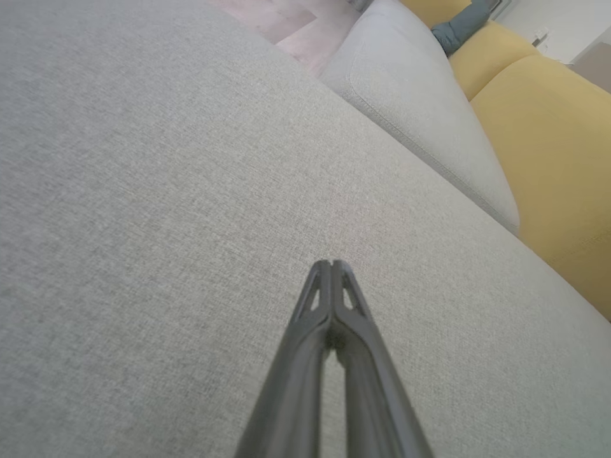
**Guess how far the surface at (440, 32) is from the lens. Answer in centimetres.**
209.5 cm

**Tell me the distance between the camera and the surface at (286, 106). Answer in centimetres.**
29.9 cm

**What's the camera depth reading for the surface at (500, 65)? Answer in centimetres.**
142.8 cm

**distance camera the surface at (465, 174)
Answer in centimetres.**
63.5 cm

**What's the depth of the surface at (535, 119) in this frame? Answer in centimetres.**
95.4 cm

